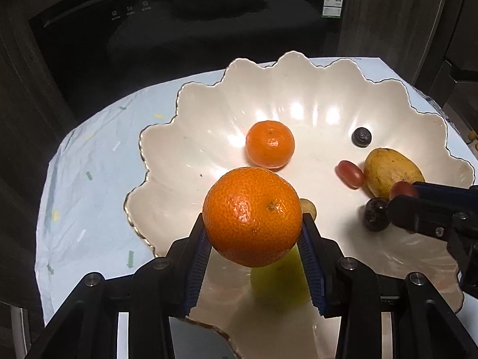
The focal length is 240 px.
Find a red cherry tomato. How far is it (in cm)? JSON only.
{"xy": [350, 174], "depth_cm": 20.6}
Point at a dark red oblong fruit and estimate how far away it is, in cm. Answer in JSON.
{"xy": [403, 190], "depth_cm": 11.9}
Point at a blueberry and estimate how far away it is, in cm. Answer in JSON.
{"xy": [362, 136], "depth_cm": 23.4}
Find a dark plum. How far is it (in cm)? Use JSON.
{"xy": [375, 215], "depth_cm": 17.1}
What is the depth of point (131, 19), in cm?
30.4
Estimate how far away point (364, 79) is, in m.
0.23
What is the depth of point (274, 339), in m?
0.11
